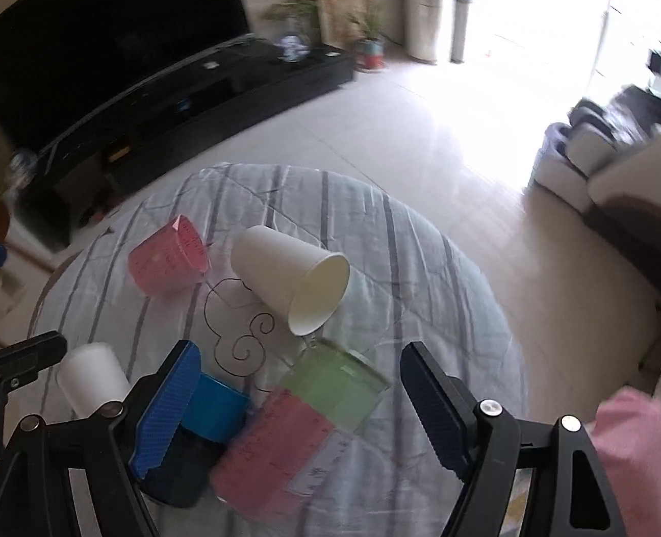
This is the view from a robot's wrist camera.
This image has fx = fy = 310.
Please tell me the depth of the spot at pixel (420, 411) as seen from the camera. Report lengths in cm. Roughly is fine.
~10 centimeters
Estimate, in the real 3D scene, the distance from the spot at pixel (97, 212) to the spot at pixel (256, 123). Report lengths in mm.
~1016 millimeters
